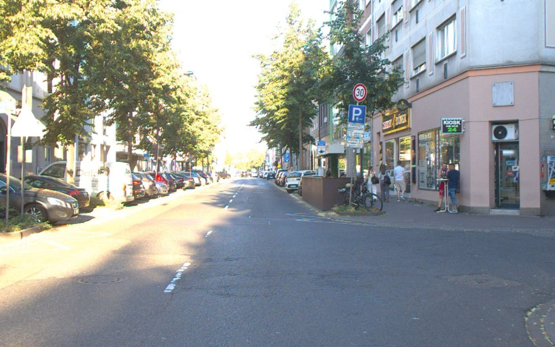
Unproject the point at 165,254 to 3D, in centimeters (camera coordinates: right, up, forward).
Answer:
(-212, -146, 1270)

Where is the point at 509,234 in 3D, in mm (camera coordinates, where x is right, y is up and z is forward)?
(5792, -1459, 16946)

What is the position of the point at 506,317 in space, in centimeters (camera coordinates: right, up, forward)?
(250, -150, 740)

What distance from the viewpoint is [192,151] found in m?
73.0

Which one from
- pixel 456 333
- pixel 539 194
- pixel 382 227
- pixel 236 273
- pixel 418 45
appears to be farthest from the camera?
pixel 418 45

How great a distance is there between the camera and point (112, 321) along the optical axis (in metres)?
6.92

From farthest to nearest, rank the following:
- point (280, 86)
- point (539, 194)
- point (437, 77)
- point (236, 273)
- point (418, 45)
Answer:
point (280, 86) → point (418, 45) → point (437, 77) → point (539, 194) → point (236, 273)

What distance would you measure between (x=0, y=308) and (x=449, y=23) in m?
20.8

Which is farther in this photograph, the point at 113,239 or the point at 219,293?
the point at 113,239

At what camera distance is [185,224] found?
1999cm

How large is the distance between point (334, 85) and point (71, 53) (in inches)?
389

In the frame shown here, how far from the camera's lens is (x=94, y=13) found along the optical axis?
15.7 metres

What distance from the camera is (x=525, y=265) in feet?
37.4

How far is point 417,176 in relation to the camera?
29.2m

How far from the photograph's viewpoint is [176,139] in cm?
5248

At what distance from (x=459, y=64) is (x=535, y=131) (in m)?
3.80

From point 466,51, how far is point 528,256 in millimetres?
11240

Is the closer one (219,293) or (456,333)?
(456,333)

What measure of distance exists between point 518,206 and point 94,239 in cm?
1376

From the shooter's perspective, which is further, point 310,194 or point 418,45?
point 310,194

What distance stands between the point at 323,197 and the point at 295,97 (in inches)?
991

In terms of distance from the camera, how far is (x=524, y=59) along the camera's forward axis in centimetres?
2129

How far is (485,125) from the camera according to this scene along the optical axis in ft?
72.0
